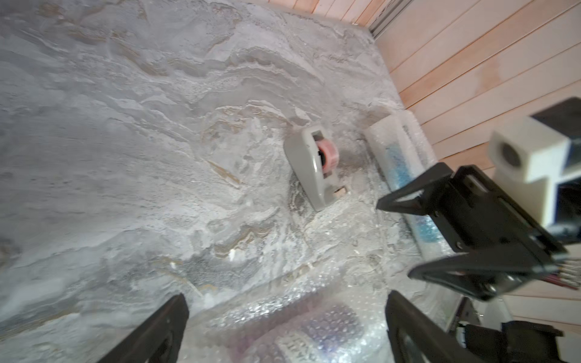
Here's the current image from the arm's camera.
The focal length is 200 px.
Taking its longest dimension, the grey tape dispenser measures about 4.4 in.
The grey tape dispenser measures 2.8 in across.
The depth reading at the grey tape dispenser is 11.6 in.
